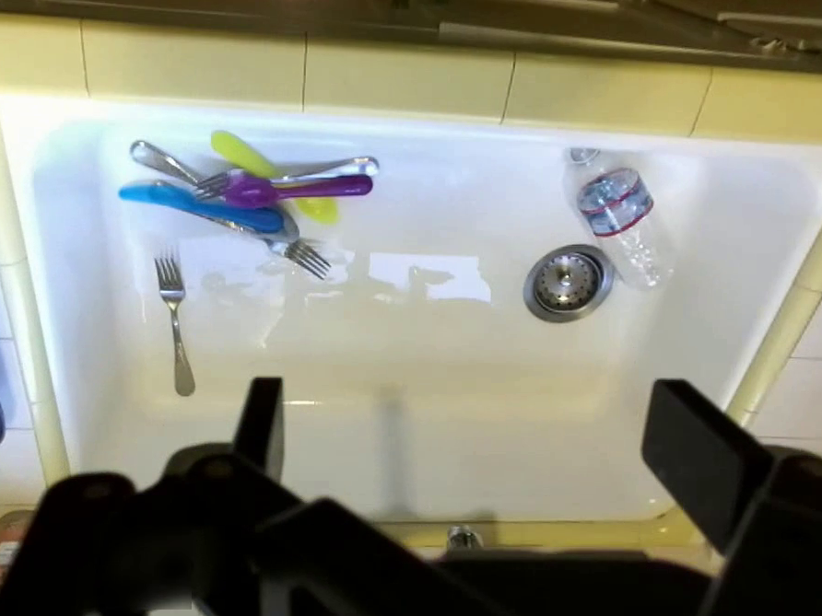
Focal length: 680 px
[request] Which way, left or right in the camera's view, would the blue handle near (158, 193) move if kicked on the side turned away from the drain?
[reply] Right.
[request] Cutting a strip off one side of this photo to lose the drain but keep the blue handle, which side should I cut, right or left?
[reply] Right.
